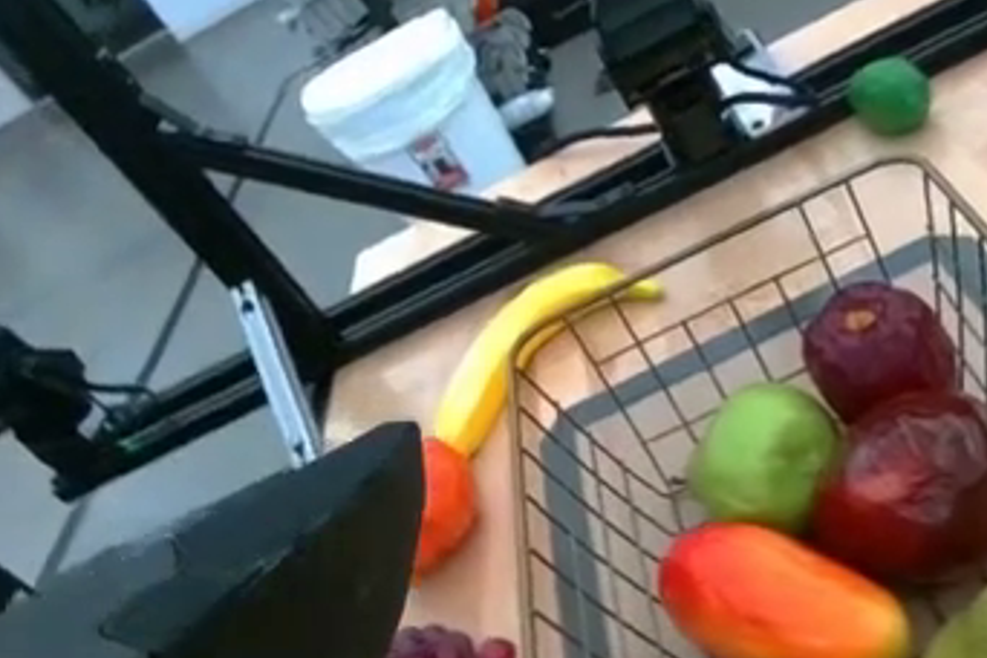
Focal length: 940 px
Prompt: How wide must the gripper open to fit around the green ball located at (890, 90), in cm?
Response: I'd say 5.8 cm.

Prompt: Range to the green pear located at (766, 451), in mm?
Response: The camera is 422 mm from the green pear located at (766, 451).

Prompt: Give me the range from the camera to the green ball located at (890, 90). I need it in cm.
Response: That's 65.3 cm.

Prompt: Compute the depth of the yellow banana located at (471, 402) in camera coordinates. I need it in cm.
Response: That's 61.3 cm.

